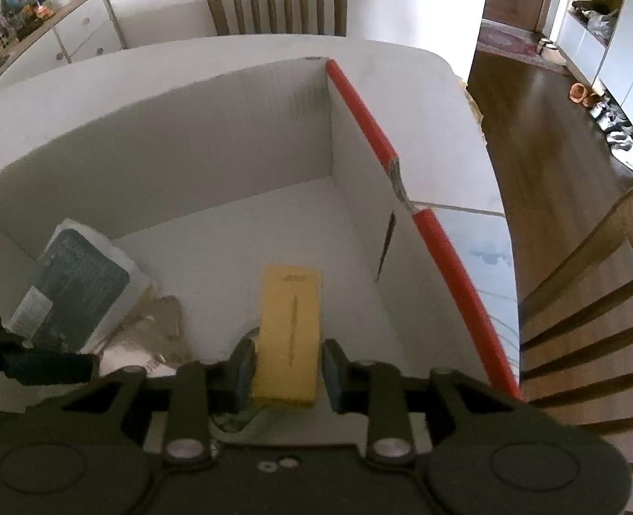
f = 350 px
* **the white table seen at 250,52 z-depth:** 39.4 cm.
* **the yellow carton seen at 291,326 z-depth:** 14.5 cm.
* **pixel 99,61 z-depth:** 44.3 cm.
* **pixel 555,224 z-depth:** 117.5 cm.
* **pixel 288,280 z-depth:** 15.7 cm.
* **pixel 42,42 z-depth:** 62.8 cm.
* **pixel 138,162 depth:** 20.8 cm.
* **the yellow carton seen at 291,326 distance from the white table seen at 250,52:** 39.3 cm.
